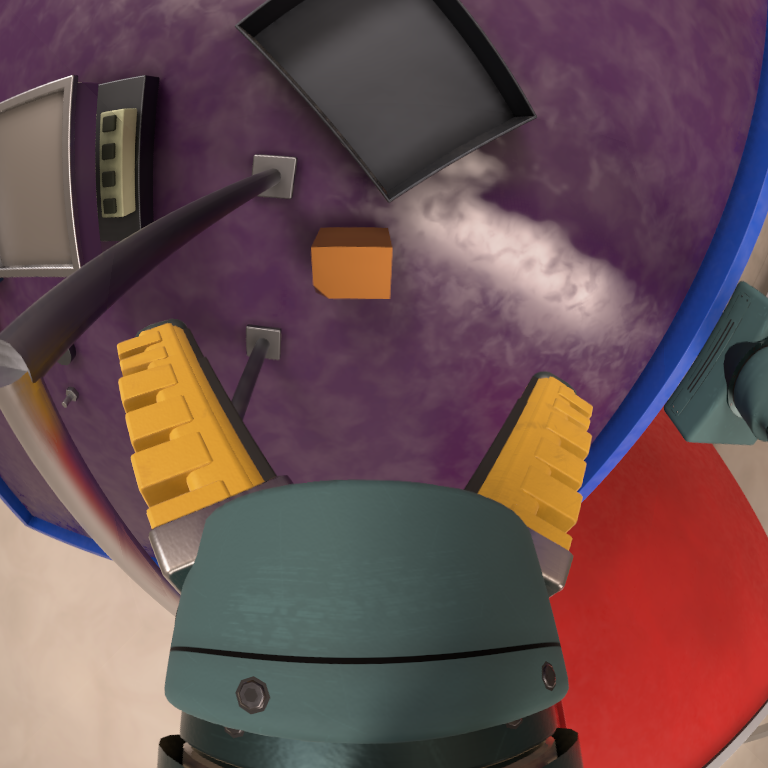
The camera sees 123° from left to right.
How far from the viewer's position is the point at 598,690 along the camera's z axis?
0.566 m

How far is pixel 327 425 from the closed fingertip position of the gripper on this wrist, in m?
0.417

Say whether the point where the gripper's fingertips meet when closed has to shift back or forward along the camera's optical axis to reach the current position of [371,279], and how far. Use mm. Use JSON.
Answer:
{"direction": "forward", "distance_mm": 192}

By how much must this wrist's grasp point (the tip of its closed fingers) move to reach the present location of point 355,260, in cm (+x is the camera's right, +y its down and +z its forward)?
(-1.8, -10.6, 18.0)

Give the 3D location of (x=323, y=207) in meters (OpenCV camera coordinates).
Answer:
(-0.061, -0.179, 0.328)

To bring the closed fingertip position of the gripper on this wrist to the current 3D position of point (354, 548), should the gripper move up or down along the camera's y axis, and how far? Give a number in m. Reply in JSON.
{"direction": "down", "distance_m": 0.020}

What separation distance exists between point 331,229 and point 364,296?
8.5 cm

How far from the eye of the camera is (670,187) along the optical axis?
0.297m

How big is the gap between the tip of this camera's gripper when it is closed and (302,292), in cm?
30.1

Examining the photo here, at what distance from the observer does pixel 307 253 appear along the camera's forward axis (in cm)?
35.9

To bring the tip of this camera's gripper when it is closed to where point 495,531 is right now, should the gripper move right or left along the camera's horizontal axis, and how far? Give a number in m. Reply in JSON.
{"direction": "right", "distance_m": 0.023}

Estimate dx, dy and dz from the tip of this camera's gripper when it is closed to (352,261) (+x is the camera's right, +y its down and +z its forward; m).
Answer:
(-0.020, -0.106, 0.180)

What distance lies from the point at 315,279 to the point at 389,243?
2.89 inches

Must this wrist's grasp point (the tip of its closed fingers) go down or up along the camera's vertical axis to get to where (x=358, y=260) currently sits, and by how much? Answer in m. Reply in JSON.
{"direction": "up", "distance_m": 0.106}

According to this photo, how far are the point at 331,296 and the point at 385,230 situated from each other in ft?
0.298

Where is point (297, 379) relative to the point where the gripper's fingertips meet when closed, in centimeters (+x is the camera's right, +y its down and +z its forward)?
(-10.8, -0.5, 34.8)

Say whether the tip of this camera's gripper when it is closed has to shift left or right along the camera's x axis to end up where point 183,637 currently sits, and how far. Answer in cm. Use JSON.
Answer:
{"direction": "left", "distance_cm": 2.0}

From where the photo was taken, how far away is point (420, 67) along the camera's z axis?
0.778 feet

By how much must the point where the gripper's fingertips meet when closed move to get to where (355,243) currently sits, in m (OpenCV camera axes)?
(-0.018, -0.123, 0.180)

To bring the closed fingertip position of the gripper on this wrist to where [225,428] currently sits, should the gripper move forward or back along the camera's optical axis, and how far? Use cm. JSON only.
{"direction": "back", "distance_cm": 4.8}
